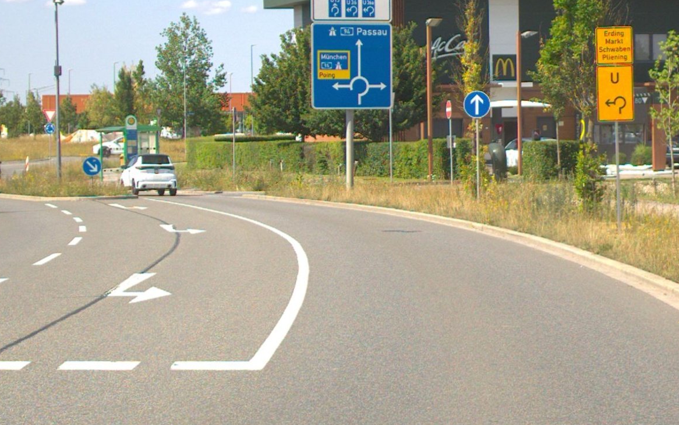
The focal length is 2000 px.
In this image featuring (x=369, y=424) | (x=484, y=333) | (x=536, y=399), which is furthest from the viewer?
(x=484, y=333)

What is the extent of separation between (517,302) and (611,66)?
13081 millimetres

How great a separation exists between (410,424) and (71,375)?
3086 mm

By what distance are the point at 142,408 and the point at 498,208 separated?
27789 mm

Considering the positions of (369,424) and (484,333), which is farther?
(484,333)

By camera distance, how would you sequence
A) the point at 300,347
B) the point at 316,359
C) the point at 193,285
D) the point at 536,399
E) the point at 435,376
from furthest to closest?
the point at 193,285 → the point at 300,347 → the point at 316,359 → the point at 435,376 → the point at 536,399

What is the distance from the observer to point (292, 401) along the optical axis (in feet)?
38.8

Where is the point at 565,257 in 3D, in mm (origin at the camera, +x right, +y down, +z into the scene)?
(3102, 612, 27300)

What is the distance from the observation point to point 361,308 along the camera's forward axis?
18.5m

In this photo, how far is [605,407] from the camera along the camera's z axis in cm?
1151

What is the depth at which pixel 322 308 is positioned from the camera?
18466mm

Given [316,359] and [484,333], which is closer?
[316,359]

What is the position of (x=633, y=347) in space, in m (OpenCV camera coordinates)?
(2.22, 1.01, 15.06)

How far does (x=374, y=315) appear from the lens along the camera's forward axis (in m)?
17.9

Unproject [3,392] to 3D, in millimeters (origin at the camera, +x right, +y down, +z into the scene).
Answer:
(-2055, 1087, 12275)

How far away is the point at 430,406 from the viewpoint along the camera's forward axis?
38.1ft

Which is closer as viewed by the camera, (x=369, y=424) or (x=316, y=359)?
(x=369, y=424)

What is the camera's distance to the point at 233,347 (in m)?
14.9

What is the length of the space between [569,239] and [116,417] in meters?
20.2

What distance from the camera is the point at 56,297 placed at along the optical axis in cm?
1994

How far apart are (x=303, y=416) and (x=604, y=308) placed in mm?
7943

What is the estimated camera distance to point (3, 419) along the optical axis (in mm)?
11082

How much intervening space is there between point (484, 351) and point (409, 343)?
0.71 m
